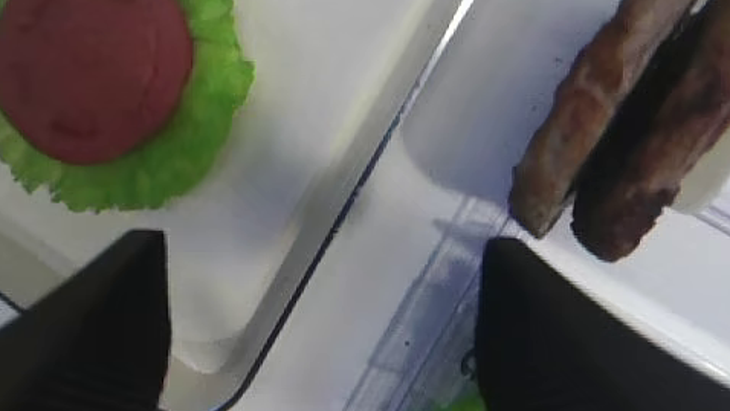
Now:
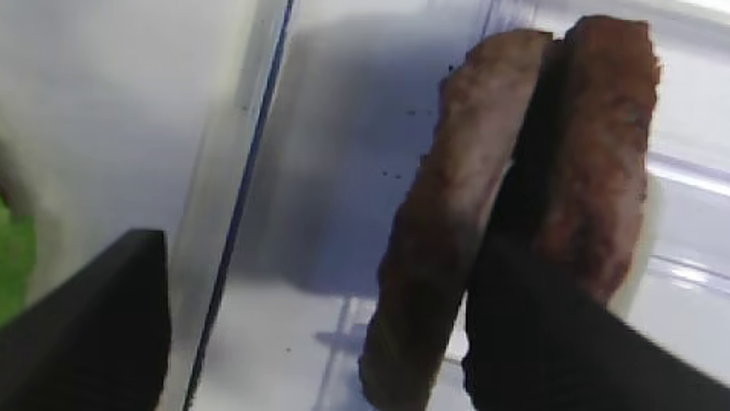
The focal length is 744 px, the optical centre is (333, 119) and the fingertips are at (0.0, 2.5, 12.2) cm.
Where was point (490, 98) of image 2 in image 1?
out of view
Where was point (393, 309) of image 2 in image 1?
[564, 111]
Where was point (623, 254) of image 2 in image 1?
out of view
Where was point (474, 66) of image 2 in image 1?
out of view
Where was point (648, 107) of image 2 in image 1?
out of view
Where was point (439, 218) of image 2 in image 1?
[616, 52]
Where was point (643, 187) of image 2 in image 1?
out of view
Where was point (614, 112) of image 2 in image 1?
out of view
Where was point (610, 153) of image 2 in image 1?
out of view
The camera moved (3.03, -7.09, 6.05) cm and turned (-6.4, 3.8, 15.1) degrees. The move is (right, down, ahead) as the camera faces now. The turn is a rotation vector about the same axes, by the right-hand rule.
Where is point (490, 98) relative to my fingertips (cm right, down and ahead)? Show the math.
In image 1: out of view, so can't triangulate
Depth ~ 13.3 cm
Right of the camera = (x - centre x) * depth / focal length = (490 - 333) * 13.3 / 744 = 2.8 cm
Down from the camera = (y - centre y) * depth / focal length = (98 - 119) * 13.3 / 744 = -0.4 cm
From the fingertips = (right, down, depth) - fingertips = (2.8, -0.4, 13.3) - (0.0, 2.5, 12.2) = (2.8, -2.9, 1.1) cm
Is that point where the fingertips would close? no
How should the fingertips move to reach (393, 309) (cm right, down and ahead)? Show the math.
In image 1: (564, 111)
Lens distortion: small
Without the rotation = (564, 111) rotated by (6.4, -3.8, -15.1) degrees = (493, -24)
Shift in y = -24 - 309 = -333 px
Pixels from centre = -24 - 119 = -143 px
Depth = (focal length * move down - pixels from centre * move ahead) / shift = (744 * (-7.09) - (-143) * 6.05) / (-333) = (-5274.96 - (-865.15)) / (-333) = -4409.81 / (-333) = 13.2 cm
Right of the camera = (x - centre x) * depth / focal length = (393 - 333) * 13.2 / 744 = 1.1 cm
Down from the camera = (y - centre y) * depth / focal length = (309 - 119) * 13.2 / 744 = 3.4 cm
From the fingertips = (right, down, depth) - fingertips = (1.1, 3.4, 13.2) - (0.0, 2.5, 12.2) = (1.1, 0.9, 1.0) cm
Is that point where the fingertips would close? maybe
